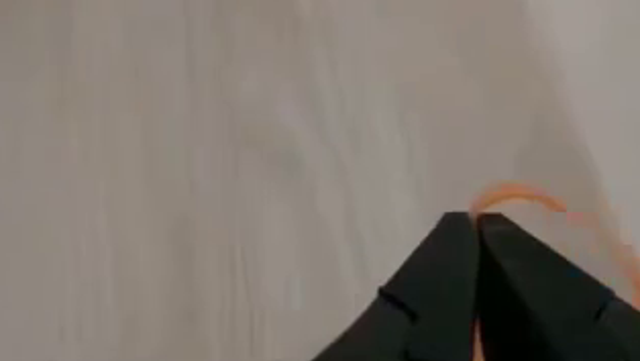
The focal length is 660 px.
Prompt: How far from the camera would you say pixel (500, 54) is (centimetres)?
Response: Pixel (500, 54) sits about 18.5 cm away.

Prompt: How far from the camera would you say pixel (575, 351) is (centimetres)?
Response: Pixel (575, 351) sits about 6.1 cm away.

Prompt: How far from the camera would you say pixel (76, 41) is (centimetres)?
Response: Pixel (76, 41) sits about 20.9 cm away.

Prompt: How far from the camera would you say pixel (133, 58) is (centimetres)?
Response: Pixel (133, 58) sits about 20.3 cm away.

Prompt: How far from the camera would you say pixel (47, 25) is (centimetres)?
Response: Pixel (47, 25) sits about 21.2 cm away.

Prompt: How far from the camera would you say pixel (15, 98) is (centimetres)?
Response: Pixel (15, 98) sits about 20.4 cm away.

